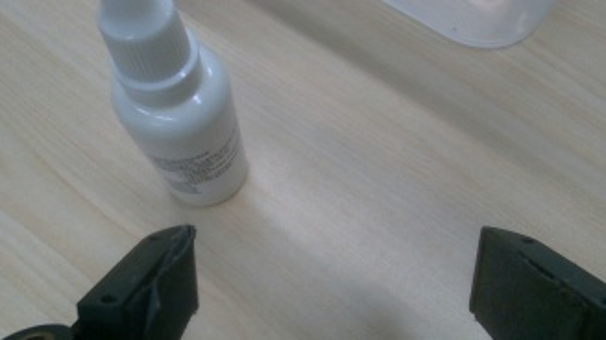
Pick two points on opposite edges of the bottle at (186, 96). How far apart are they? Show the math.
Actual size ≈ 2.8 cm
Endpoints: (116, 111), (230, 87)
Size in pixels = √((230 - 116)² + (111 - 87)²) = 116 px
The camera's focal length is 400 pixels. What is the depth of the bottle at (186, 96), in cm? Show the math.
Distance = focal length · actual size / size in pixels = 400 · 2.8 / 116 = 9.7 cm
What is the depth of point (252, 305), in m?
0.13
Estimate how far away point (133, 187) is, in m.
0.15
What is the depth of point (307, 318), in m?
0.13
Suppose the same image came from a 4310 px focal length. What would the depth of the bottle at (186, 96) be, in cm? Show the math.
Distance = focal length · actual size / size in pixels = 4310 · 2.8 / 116 = 104.0 cm
